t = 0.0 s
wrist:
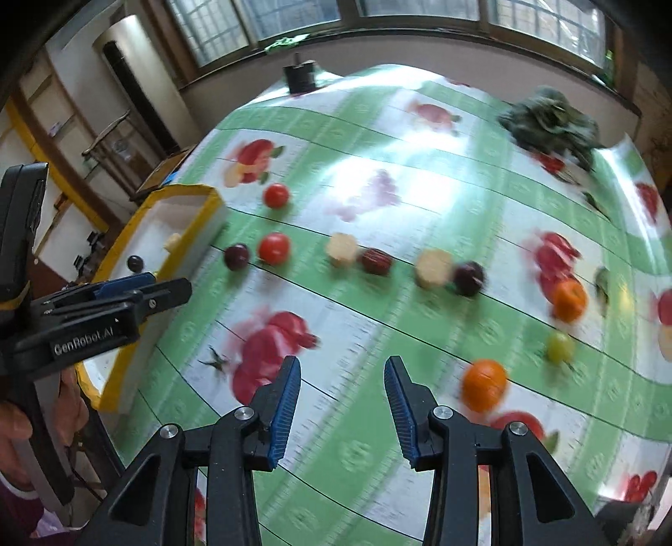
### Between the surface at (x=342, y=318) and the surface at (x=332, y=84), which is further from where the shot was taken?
The surface at (x=332, y=84).

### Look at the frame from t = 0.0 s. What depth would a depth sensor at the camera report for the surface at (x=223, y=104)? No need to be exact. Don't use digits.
One thousand two hundred fifty-six millimetres.

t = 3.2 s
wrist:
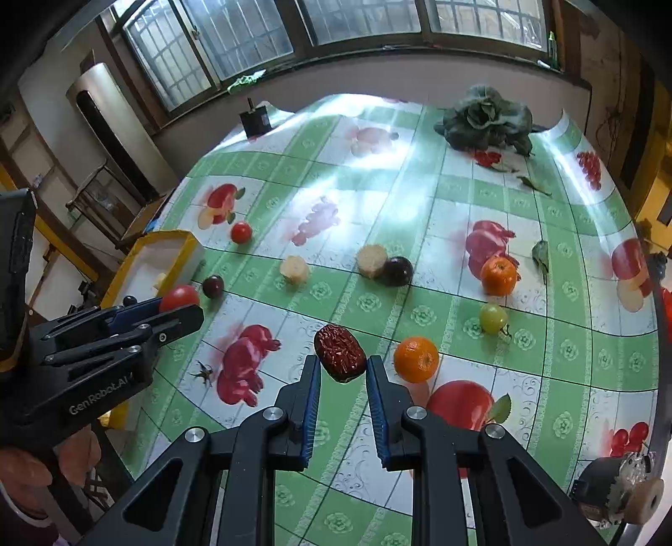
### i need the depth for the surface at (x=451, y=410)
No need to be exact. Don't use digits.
One hundred seventy-six millimetres.

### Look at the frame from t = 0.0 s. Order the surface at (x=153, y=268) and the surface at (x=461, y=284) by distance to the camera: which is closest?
The surface at (x=461, y=284).

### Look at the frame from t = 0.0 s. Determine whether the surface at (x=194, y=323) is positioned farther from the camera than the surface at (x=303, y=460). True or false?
True.

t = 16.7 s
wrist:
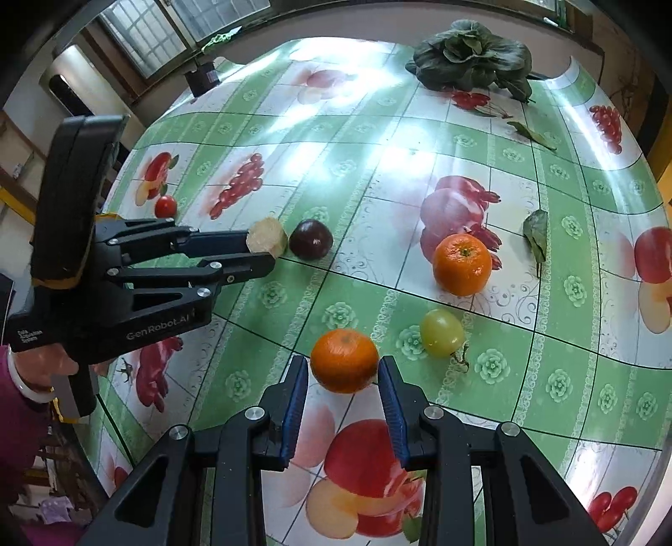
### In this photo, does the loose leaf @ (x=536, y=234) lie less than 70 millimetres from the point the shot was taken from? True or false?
False.

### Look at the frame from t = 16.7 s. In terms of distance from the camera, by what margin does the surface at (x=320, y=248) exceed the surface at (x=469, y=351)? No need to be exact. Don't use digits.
Thirty-two millimetres.

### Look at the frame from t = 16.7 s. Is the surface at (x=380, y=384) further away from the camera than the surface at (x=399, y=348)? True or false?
False.

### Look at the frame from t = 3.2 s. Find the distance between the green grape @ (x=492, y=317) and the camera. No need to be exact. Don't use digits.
One hundred eighty-seven millimetres.

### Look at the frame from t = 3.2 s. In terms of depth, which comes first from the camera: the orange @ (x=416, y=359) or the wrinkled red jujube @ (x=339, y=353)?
The wrinkled red jujube.

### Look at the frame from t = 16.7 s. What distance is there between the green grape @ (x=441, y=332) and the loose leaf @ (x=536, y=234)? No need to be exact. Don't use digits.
One hundred ten millimetres.

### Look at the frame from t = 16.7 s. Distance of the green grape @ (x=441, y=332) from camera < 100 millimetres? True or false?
False.

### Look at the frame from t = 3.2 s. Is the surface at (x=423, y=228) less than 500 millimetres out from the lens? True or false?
True.

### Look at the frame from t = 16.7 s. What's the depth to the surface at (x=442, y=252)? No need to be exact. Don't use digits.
One hundred thirty-five millimetres.

